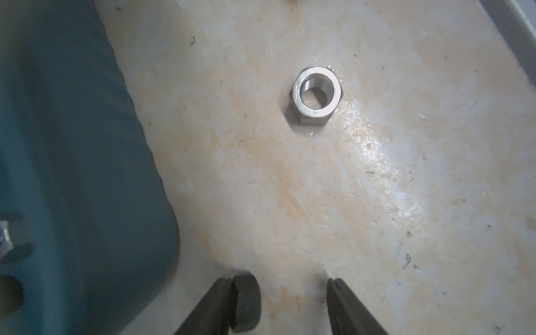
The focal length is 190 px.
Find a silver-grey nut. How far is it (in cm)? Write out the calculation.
Pixel: (319, 77)
Edges: (290, 96), (341, 96)
Size in pixels = 341 − 290 = 51 px
Physical size ≈ 2.4 cm
Depth = focal length × physical size / size in pixels = 190 × 2.4 / 51 = 8.9 cm
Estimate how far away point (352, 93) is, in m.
0.101
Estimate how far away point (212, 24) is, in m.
0.108
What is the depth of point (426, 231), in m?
0.096
